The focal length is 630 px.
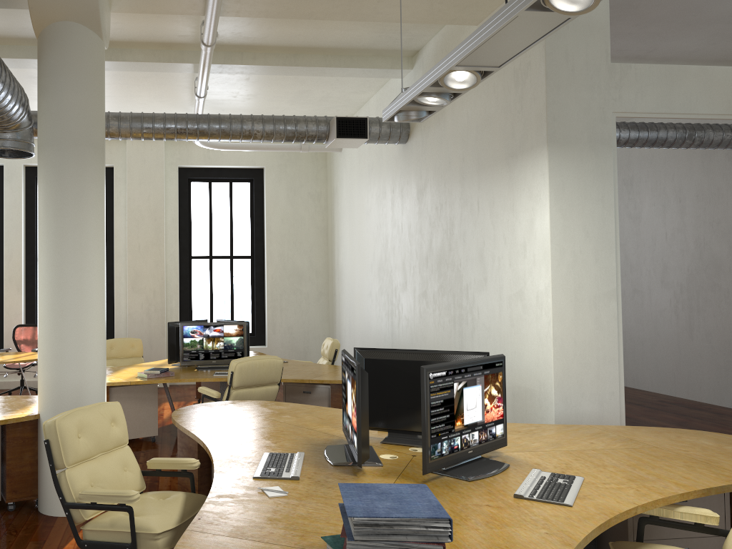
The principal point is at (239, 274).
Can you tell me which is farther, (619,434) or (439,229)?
(439,229)

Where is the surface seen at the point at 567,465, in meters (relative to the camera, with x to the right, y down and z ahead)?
(1.69, 0.98, 3.27)

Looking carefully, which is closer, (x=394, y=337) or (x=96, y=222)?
(x=96, y=222)

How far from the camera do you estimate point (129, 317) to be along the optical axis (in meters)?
11.1

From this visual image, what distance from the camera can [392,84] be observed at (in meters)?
8.29

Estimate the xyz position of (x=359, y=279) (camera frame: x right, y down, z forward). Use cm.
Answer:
(186, 7, 977)

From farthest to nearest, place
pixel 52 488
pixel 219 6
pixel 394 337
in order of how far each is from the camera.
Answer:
pixel 394 337
pixel 219 6
pixel 52 488

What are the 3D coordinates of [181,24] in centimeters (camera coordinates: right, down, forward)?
(-61, -260, 660)

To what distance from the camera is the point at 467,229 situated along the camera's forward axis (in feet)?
20.4

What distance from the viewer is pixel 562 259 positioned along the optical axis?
16.0 feet

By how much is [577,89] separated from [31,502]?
536 centimetres

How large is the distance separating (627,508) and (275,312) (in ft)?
29.7

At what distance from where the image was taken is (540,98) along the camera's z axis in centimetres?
496

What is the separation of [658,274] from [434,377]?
890cm

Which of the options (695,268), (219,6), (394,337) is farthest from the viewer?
(695,268)

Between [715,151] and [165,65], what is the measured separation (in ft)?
25.2

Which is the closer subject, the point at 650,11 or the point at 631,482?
the point at 631,482

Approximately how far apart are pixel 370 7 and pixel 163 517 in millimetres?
4555

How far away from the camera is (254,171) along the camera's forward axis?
1183 cm

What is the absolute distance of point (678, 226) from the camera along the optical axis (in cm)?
951

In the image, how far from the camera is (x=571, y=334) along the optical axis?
15.9 feet

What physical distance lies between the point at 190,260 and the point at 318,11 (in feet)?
21.9

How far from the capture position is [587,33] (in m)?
4.94
